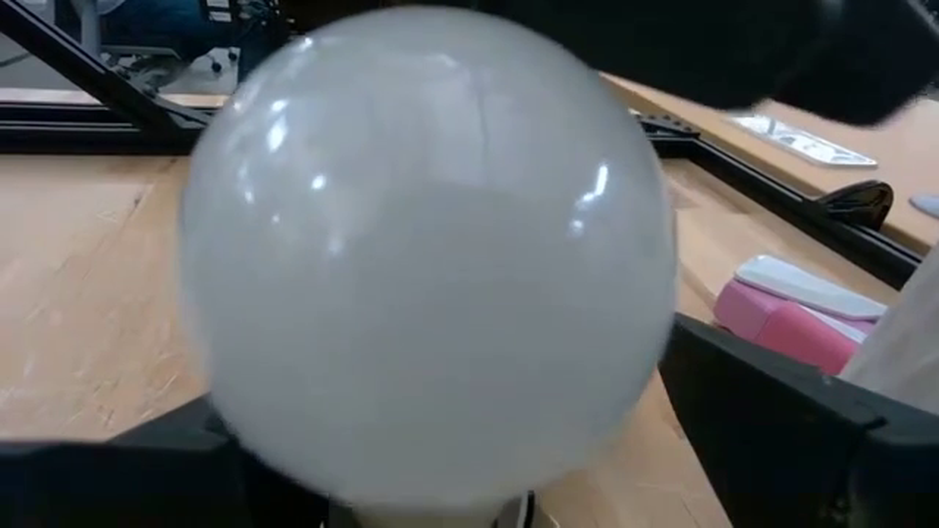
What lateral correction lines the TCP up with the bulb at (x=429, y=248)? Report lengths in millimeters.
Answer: left by 15
